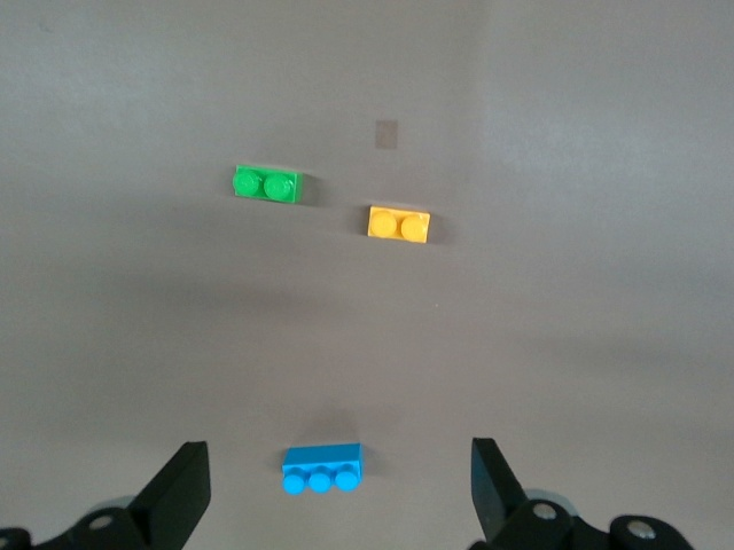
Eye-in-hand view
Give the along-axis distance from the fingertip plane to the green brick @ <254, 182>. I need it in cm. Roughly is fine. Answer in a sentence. The along-axis distance from the fingertips to the green brick @ <254, 182> works out to 29 centimeters.
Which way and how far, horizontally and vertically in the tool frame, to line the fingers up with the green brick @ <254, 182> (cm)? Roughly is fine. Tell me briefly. Move the gripper 11 centimeters left and 13 centimeters up.
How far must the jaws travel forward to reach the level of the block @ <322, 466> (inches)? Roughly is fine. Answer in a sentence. The forward distance from the fingertips along the gripper's pointing direction to the block @ <322, 466> is 14 inches.
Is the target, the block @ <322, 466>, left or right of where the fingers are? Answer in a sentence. To center on the block @ <322, 466>, the arm must translate left.
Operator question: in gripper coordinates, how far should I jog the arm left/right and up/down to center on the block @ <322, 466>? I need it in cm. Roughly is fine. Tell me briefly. Move 5 centimeters left and 19 centimeters down.
